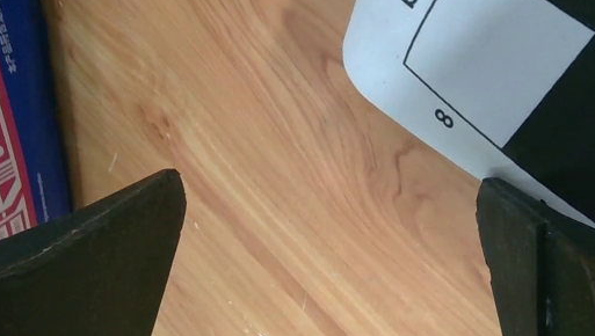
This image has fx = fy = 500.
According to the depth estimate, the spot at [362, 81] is one hundred fifty-three millimetres from the camera.
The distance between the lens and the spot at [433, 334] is one hundred ninety-one millimetres.
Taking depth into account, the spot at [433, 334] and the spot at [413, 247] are thirty-nine millimetres apart.
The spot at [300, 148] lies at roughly one hundred ninety-three millimetres from the camera.
